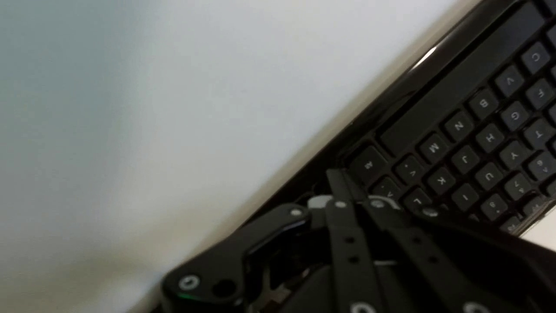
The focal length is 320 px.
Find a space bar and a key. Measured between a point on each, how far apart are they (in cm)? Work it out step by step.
Space bar: at (446, 94), depth ~ 18.6 cm
Key: at (464, 196), depth ~ 19.8 cm
Gap across the image ~ 6.3 cm
Depth gap = 19.8 - 18.6 = 1.2 cm
Straight-line distance = sqrt(gap across the image**2 + depth gap**2) = sqrt(6.3**2 + 1.2**2) = 6.4 cm
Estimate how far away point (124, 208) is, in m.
0.190
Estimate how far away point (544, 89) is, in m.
0.188
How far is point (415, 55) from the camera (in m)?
0.190
